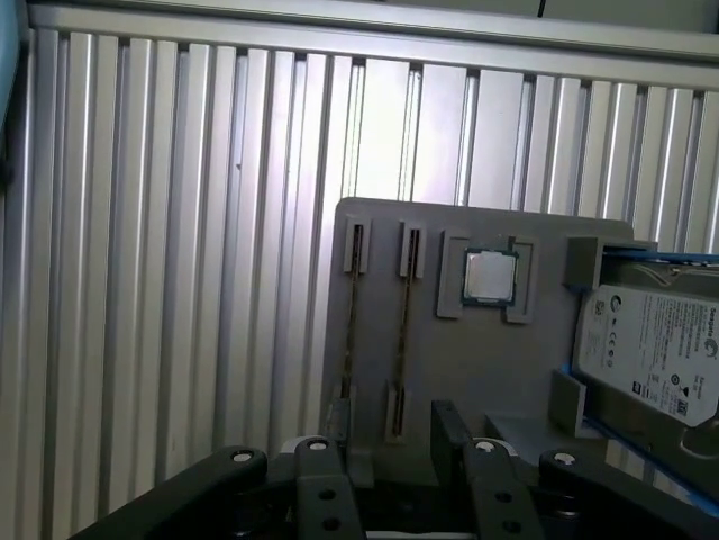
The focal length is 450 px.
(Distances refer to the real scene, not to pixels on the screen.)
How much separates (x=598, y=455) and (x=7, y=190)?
45.6 centimetres

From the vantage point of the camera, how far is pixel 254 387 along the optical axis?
1.032 feet

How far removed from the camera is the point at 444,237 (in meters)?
0.295

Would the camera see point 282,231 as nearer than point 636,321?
No

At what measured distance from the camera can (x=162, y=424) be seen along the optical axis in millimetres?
315

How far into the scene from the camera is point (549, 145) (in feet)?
1.004

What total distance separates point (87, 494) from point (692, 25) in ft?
1.785

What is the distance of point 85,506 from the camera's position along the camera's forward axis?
0.319 metres

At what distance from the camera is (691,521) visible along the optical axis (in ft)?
0.272

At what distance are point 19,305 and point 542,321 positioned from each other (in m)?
0.365

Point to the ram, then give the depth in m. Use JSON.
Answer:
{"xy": [403, 321], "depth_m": 0.302}

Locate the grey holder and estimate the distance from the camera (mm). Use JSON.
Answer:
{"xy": [539, 372], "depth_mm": 309}

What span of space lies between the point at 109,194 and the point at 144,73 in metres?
0.085

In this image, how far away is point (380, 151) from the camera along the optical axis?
305 millimetres

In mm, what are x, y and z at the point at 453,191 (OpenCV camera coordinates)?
(64, -58, 306)

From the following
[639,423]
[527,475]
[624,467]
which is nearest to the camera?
[527,475]

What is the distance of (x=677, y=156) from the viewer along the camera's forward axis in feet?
1.009

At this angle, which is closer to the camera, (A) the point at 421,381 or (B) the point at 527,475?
(B) the point at 527,475

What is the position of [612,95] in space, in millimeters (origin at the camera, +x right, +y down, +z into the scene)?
(175, -125, 305)
